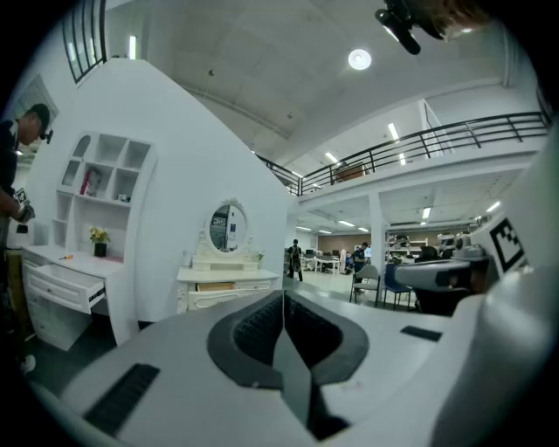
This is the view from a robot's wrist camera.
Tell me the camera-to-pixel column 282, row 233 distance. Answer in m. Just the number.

2.0

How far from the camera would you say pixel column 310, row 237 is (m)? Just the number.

6.8

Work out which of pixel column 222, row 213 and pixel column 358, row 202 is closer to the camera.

pixel column 222, row 213

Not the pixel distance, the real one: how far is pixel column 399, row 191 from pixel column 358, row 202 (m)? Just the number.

1.2

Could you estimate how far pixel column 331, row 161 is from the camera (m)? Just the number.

6.2

